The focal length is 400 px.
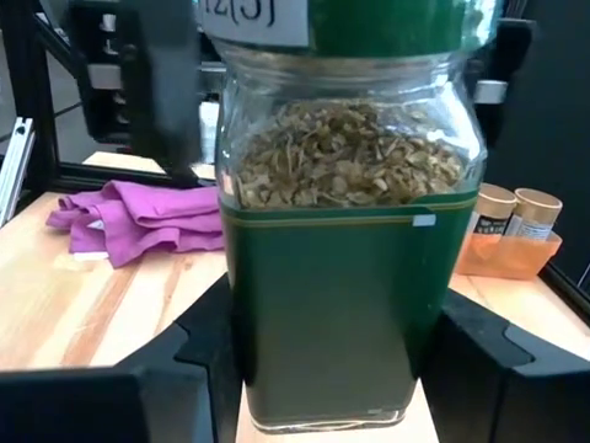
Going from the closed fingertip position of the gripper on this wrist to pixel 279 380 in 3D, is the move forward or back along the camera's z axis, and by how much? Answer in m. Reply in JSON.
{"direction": "back", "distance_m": 0.023}

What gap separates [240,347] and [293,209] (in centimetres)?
3.5

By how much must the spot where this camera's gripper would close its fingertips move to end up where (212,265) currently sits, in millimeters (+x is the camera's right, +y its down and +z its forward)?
(-110, 34, 371)

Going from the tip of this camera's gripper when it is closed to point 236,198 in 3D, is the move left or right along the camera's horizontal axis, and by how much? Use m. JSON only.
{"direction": "left", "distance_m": 0.019}

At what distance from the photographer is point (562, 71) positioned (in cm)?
111.1

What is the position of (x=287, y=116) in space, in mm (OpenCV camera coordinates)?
(-1, -16, 62)

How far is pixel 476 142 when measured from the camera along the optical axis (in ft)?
0.214

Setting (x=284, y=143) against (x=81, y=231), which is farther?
(x=81, y=231)

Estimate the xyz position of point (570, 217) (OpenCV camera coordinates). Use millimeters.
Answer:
(909, -14, 1304)

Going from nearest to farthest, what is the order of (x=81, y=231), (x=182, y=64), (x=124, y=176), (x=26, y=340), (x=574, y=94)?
1. (x=182, y=64)
2. (x=26, y=340)
3. (x=81, y=231)
4. (x=124, y=176)
5. (x=574, y=94)

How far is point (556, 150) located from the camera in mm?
1211

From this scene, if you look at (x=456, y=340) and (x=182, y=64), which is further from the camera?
(x=182, y=64)

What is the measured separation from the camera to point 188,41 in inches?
5.57

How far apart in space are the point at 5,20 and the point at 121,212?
0.887ft

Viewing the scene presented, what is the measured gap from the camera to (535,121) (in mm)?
1169

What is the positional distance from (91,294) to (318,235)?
1.325ft

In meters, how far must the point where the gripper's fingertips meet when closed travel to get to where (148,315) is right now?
0.326

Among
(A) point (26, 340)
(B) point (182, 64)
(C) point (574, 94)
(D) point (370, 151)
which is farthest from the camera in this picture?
(C) point (574, 94)

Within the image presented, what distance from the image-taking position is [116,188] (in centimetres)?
53.3

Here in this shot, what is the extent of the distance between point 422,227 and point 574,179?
146.4 cm

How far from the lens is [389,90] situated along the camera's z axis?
0.198ft

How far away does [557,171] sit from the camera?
123.9 cm

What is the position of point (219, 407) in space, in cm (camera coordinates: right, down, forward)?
(-1.3, 3.2, 6.7)

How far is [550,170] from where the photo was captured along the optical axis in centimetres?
124.2

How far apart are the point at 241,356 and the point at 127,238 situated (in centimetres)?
43.2

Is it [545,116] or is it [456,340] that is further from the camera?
[545,116]

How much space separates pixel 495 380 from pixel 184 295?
1.283 ft
